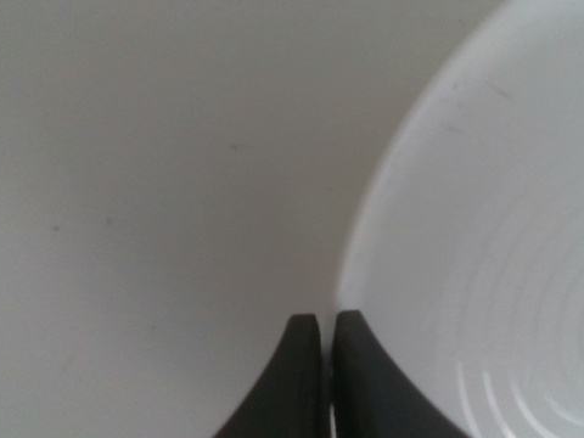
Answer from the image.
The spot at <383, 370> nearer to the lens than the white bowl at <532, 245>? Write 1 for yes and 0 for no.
1
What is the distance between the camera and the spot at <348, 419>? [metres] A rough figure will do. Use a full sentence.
Measured from the camera, the spot at <348, 419> is 0.09 metres away.
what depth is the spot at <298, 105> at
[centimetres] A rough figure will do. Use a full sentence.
In camera coordinates, the spot at <298, 105> has a depth of 15 centimetres.
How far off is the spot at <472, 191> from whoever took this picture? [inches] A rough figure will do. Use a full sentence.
The camera sees the spot at <472, 191> at a depth of 5 inches.
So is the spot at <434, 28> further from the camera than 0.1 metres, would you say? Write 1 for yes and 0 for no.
1
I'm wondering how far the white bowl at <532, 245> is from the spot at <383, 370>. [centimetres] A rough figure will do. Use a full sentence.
The estimated distance from the white bowl at <532, 245> to the spot at <383, 370> is 6 centimetres.
